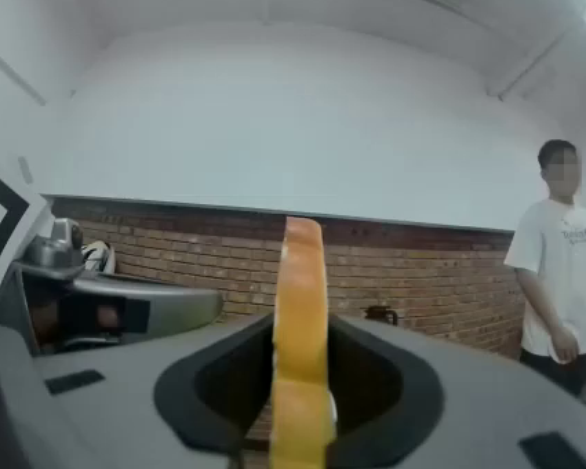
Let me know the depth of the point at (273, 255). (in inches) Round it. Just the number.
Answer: 44
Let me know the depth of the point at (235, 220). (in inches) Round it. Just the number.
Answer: 44
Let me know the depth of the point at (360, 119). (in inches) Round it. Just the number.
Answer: 41
